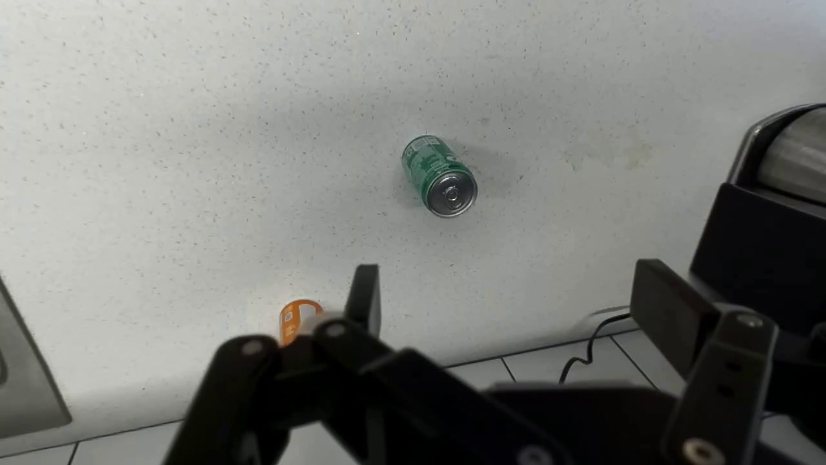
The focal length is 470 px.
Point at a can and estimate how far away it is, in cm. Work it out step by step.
Location: (439, 174)
Endpoints: (418, 193), (458, 159)
Apparent size = √((458 - 418)² + (193 - 159)²) = 52 px
Physical size ≈ 5.2 cm
Distance = focal length × physical size / apparent size = 470 × 5.2 / 52 = 47.0 cm
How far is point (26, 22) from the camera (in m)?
0.395
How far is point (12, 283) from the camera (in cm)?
49.9
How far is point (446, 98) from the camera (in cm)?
52.6
